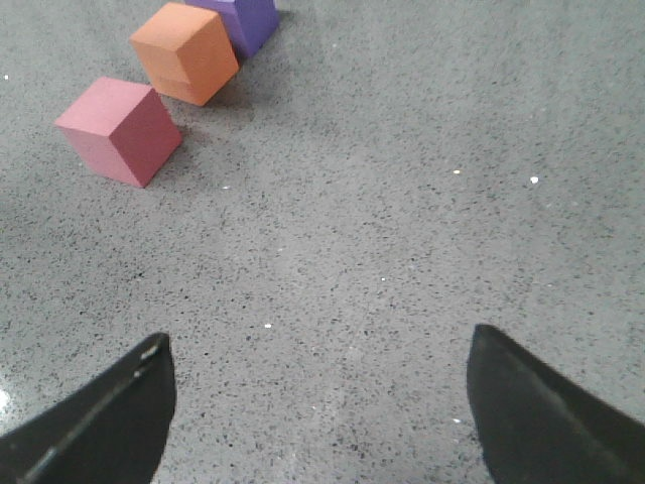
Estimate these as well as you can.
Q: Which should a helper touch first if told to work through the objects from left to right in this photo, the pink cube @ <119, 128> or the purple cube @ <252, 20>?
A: The pink cube
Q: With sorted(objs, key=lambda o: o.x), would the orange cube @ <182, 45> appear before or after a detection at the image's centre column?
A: Before
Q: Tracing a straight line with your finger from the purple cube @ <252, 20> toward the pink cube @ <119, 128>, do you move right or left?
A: Left
